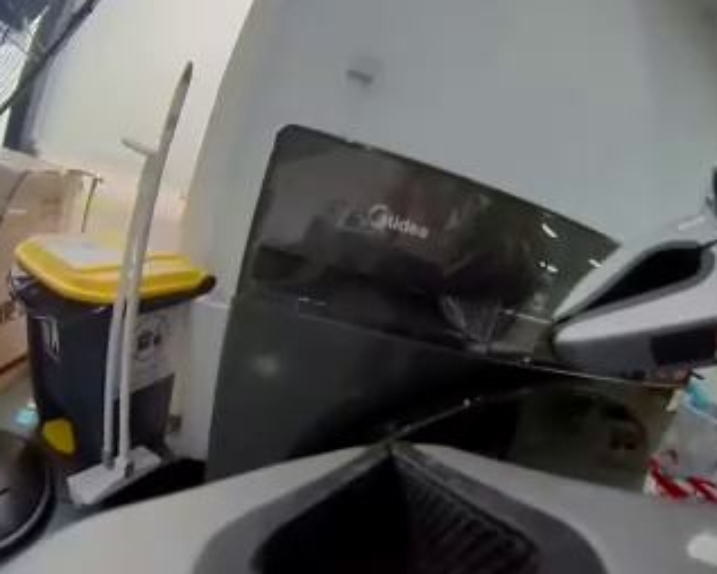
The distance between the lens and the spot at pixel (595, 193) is 41.0 inches.
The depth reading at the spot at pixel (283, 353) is 10.2 inches.
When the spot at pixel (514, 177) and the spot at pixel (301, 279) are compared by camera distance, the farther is the spot at pixel (514, 177).
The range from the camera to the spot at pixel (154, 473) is 28.4 inches.
